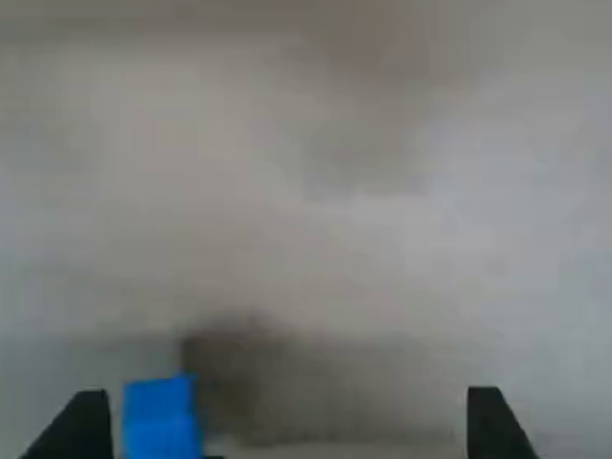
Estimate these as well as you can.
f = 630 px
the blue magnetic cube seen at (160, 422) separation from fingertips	3.4 cm.
